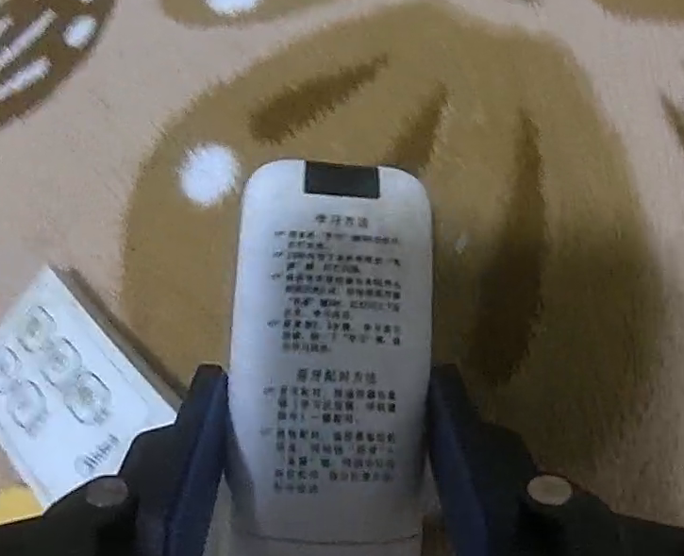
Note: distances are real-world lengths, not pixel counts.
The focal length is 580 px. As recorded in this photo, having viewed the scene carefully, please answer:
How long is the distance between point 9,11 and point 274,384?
276 millimetres

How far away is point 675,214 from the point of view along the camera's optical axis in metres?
0.129

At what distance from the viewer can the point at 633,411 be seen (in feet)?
0.383

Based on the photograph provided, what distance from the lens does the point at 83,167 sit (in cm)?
19.0

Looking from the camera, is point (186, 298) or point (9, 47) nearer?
point (186, 298)

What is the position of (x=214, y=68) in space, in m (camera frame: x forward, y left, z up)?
(0.190, 0.044, 0.073)

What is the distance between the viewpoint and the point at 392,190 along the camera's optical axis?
4.46 inches

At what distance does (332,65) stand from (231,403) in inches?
4.63

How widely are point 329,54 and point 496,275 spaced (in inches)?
3.63

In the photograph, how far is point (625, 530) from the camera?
0.237ft

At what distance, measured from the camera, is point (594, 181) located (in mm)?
138

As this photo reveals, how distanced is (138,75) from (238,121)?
0.179 feet

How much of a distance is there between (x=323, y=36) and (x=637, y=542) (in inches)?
6.73

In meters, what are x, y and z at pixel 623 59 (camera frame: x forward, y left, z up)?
(0.148, -0.083, 0.062)

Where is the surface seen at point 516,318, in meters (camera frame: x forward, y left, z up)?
(0.133, -0.041, -0.010)

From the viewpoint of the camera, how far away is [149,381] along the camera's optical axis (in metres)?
0.140

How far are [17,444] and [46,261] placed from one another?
0.065 m

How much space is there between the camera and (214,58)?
7.56 inches

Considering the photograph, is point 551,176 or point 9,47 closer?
point 551,176

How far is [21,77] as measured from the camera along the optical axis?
22.4 centimetres

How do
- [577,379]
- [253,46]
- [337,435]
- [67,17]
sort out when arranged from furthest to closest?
[67,17] → [253,46] → [577,379] → [337,435]

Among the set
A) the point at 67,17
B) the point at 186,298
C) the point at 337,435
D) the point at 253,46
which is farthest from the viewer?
the point at 67,17

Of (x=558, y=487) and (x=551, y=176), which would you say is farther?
(x=551, y=176)
